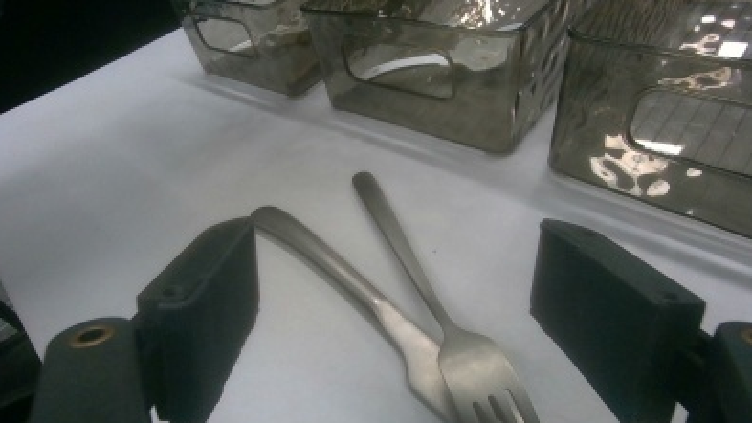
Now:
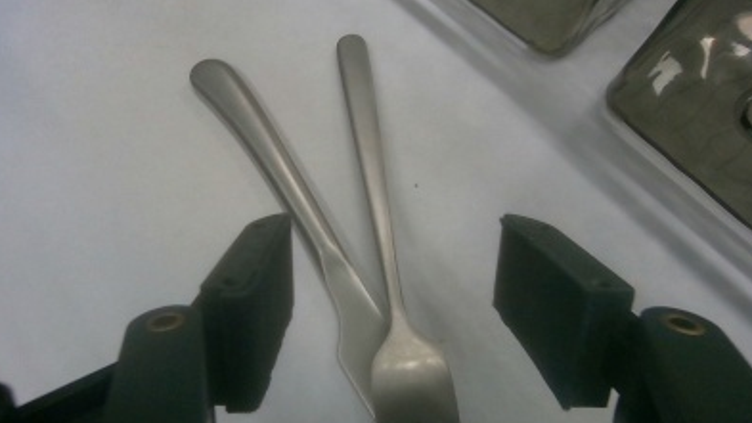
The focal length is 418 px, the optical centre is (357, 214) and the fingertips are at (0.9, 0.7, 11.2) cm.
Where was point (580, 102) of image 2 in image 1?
[534, 175]
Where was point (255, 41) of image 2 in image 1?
[292, 191]
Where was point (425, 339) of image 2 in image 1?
[480, 337]
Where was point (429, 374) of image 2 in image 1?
[493, 363]
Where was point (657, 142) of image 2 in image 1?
[596, 182]
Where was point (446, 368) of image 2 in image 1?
[506, 358]
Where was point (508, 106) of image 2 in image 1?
[484, 188]
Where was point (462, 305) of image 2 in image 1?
[499, 321]
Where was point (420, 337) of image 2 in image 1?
[474, 336]
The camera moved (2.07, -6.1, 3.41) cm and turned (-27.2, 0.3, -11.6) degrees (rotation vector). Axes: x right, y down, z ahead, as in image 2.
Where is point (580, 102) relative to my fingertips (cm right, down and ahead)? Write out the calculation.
Match in image 1: (534, 175)
Lens distortion: small
Without the rotation = (534, 175) rotated by (27.2, -0.3, 11.6) degrees = (585, -4)
Shift in y = -4 − 102 = -106 px
Pixels from centre = -4 − 214 = -218 px
Depth = (focal length × move down − pixels from centre × move ahead) ÷ shift = (418 × (-6.1) − (-218) × 3.41) ÷ (-106) = (-2549.8 − (-743.38)) ÷ (-106) = -1806.42 ÷ (-106) = 17.0 cm
Right of the camera = (x − centre x) × depth ÷ focal length = (580 − 357) × 17.0 ÷ 418 = 9.1 cm
Down from the camera = (y − centre y) × depth ÷ focal length = (102 − 214) × 17.0 ÷ 418 = -4.6 cm
From the fingertips = (right, down, depth) − fingertips = (9.1, -4.6, 17.0) − (0.9, 0.7, 11.2) = (8.2, -5.3, 5.8) cm
Between the fingers? no
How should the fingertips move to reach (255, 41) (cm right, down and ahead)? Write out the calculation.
Match in image 1: (292, 191)
Lens distortion: small
Without the rotation = (292, 191) rotated by (27.2, -0.3, 11.6) degrees = (308, -46)
Shift in y = -46 − 41 = -87 px
Pixels from centre = -46 − 214 = -260 px
Depth = (focal length × move down − pixels from centre × move ahead) ÷ shift = (418 × (-6.1) − (-260) × 3.41) ÷ (-87) = (-2549.8 − (-886.6)) ÷ (-87) = -1663.2 ÷ (-87) = 19.1 cm
Right of the camera = (x − centre x) × depth ÷ focal length = (255 − 357) × 19.1 ÷ 418 = -4.7 cm
Down from the camera = (y − centre y) × depth ÷ focal length = (41 − 214) × 19.1 ÷ 418 = -7.9 cm
From the fingertips = (right, down, depth) − fingertips = (-4.7, -7.9, 19.1) − (0.9, 0.7, 11.2) = (-5.6, -8.6, 7.9) cm
Between the fingers? no
